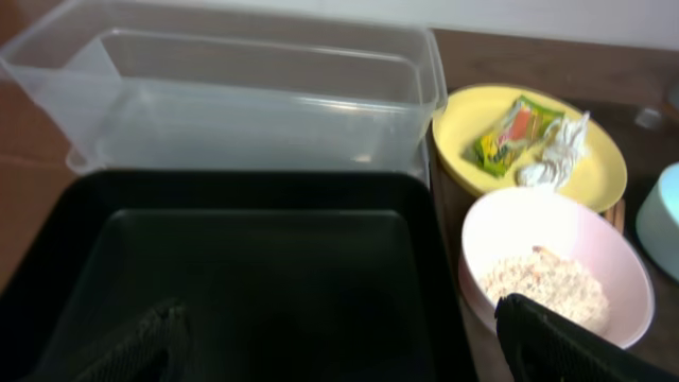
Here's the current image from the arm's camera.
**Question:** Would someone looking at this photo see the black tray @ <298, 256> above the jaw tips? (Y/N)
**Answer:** Y

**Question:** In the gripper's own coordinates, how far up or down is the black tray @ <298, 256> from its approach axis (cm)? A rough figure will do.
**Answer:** 9 down

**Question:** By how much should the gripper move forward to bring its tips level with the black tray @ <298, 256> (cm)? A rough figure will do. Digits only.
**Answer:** 15

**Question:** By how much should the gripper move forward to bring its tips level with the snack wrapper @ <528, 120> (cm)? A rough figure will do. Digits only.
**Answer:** 30

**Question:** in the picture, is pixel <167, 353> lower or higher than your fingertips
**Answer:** lower

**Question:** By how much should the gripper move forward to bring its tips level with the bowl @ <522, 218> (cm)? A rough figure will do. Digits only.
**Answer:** 17

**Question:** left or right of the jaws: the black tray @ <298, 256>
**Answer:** left

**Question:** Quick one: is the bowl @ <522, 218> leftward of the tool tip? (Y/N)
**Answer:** N

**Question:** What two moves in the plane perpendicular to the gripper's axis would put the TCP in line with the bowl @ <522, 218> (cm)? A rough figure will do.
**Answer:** 14 to the right, then 7 down

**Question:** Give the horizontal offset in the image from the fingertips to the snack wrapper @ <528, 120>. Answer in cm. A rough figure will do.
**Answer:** 20 to the right

